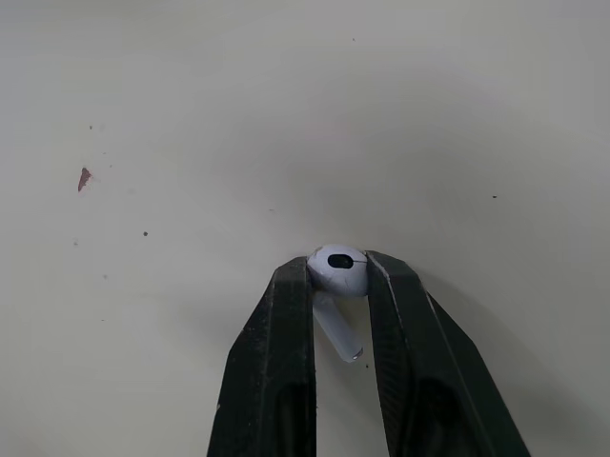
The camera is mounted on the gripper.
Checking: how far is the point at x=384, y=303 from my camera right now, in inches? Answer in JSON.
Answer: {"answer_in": 3.1}
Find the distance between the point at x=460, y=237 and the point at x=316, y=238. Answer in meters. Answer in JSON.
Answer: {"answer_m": 0.040}
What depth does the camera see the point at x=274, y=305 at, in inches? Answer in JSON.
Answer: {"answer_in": 2.9}
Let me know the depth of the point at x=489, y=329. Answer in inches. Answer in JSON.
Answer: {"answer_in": 3.9}
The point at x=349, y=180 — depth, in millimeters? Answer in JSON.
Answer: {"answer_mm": 107}
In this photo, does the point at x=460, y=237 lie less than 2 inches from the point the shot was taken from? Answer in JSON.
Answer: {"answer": false}
